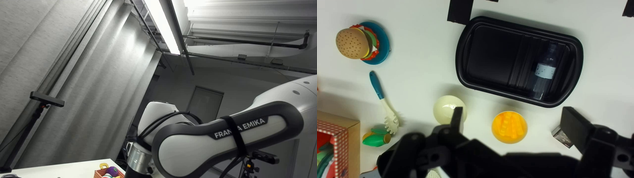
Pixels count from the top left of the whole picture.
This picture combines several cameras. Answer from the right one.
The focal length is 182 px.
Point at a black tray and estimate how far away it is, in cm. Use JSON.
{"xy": [494, 53], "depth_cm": 40.6}
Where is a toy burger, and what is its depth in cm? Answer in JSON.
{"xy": [351, 43], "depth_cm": 38.1}
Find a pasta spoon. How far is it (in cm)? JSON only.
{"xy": [377, 86], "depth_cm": 46.3}
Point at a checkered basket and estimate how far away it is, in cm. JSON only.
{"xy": [341, 153], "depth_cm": 46.7}
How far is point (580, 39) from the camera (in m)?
0.377
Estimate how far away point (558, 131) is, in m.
0.422
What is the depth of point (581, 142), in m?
0.129
